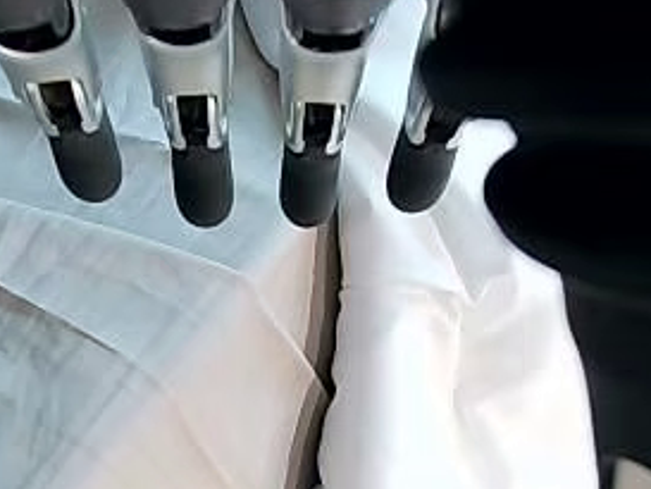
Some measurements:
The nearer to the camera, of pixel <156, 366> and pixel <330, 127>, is pixel <330, 127>.
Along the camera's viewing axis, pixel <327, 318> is 39.3 centimeters out.
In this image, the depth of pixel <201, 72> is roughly 15.1 centimeters.
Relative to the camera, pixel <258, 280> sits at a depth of 33.3 centimeters.
